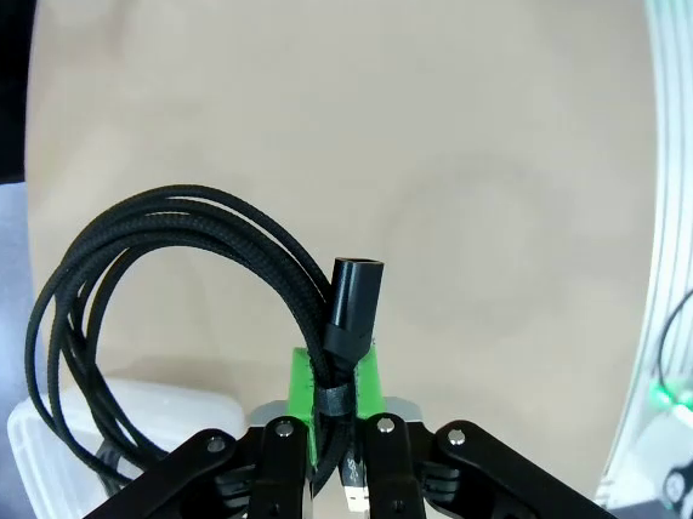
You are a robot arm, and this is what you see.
- the point at (342, 218)–the point at (493, 489) distance (cm): 27.2
- the point at (183, 124) distance to camera (cm): 33.3
- depth of the point at (560, 495) (cm): 7.6
- the point at (689, 130) camera distance (cm): 44.6
- the point at (689, 130) to the point at (392, 451) dist (cm): 61.4
- the point at (342, 218)-the point at (493, 489) closer to camera: point at (493, 489)
- the point at (222, 369)-the point at (392, 451) closer to camera: point at (392, 451)
